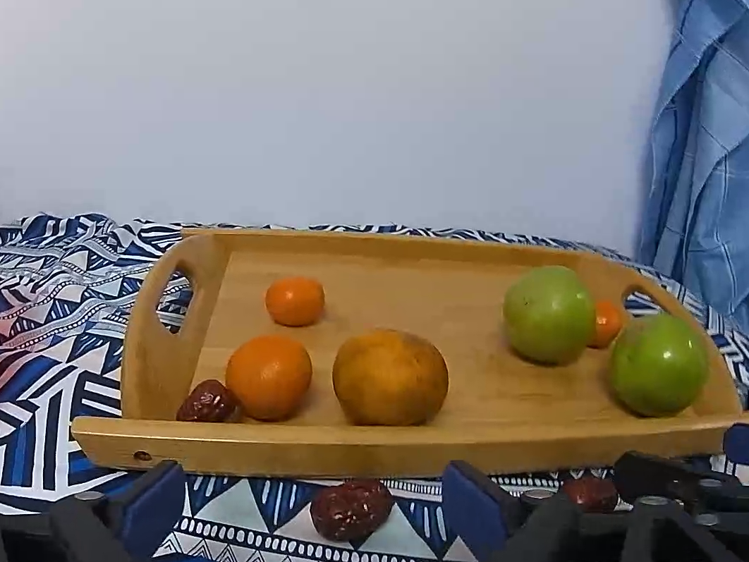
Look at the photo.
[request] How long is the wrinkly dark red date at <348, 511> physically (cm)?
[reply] 3.2 centimetres
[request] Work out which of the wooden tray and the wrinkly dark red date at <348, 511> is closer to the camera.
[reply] the wrinkly dark red date
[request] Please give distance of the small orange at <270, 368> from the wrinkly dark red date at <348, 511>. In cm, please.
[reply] 7.2 centimetres
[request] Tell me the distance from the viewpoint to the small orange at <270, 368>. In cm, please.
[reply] 23.0 centimetres
